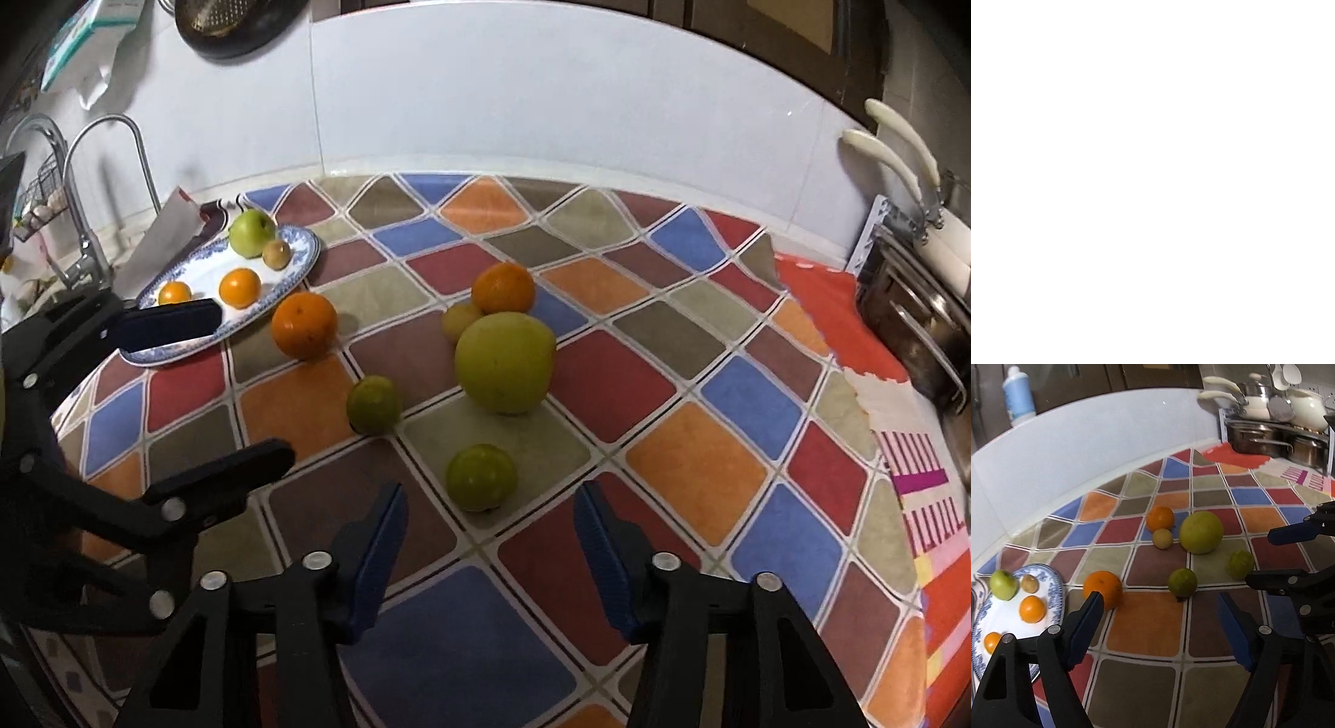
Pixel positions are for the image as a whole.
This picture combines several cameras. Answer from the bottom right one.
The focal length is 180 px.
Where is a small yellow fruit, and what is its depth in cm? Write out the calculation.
Position in the image: (1162, 538)
Opposite edges: (1152, 542), (1172, 535)
Size in the image = √((1172 − 1152)² + (542 − 535)²) = 21 px
Real size ≈ 2.6 cm
Distance = focal length × real size ÷ size in the image = 180 × 2.6 ÷ 21 = 22.3 cm
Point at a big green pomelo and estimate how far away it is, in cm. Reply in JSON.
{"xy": [1200, 532], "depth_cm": 18.5}
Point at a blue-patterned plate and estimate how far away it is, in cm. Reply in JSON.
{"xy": [1055, 582], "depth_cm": 20.5}
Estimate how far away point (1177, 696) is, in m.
0.102
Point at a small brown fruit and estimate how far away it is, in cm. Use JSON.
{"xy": [1029, 583], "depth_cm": 20.3}
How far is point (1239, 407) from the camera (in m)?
0.427
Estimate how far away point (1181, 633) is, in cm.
14.4
